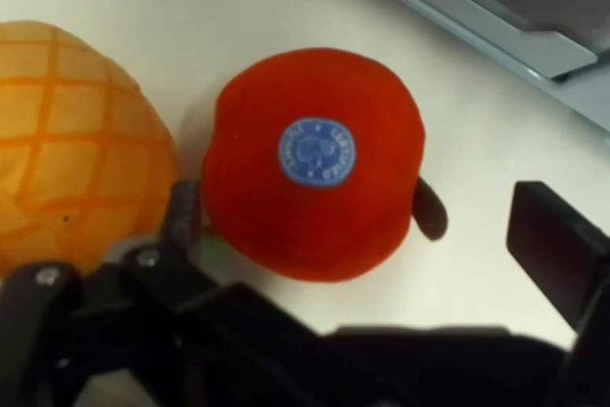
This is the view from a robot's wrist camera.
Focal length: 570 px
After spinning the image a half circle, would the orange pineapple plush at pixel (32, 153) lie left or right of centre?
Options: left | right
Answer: right
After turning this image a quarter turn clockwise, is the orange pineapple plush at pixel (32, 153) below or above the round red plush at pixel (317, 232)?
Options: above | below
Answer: above
